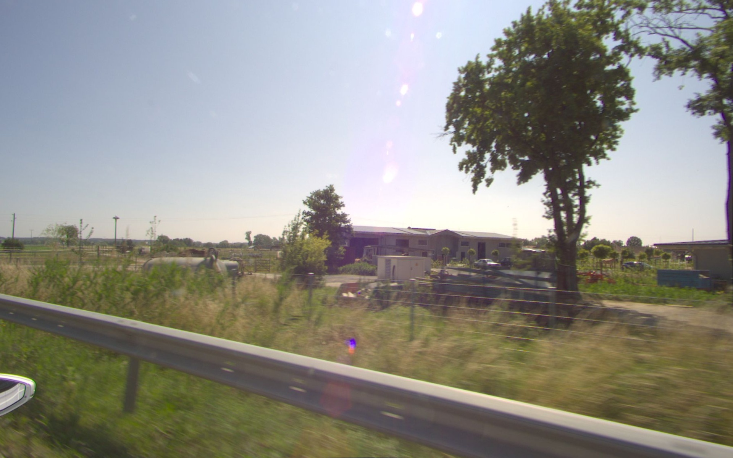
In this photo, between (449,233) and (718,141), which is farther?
(449,233)

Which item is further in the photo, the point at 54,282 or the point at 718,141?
the point at 718,141

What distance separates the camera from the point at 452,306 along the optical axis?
46.8ft

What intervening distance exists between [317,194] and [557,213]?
24305 mm

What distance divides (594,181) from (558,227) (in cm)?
310

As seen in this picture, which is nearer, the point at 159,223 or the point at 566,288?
the point at 566,288

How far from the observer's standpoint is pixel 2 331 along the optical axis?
6.33 metres

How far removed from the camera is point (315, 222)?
38.7 metres

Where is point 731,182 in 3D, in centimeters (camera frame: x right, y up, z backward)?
(1629, 231, -1676)

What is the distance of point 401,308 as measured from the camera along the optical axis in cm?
1477

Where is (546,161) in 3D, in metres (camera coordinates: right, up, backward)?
(9.68, 3.87, -20.15)

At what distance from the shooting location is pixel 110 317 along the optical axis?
6663mm

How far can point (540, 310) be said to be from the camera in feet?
39.4

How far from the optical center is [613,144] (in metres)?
20.1

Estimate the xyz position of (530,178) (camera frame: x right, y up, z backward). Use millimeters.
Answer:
(9304, 3167, -21376)

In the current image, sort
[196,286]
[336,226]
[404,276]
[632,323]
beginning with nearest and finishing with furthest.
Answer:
[196,286] < [632,323] < [404,276] < [336,226]

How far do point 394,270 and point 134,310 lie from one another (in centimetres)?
2083

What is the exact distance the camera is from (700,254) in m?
24.6

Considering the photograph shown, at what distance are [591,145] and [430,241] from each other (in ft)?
178

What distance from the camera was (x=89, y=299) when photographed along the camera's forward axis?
6903 mm

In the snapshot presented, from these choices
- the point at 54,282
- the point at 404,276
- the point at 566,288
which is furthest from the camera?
the point at 404,276

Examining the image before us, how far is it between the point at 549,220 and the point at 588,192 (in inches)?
99.1

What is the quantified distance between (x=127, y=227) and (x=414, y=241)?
64.9 metres
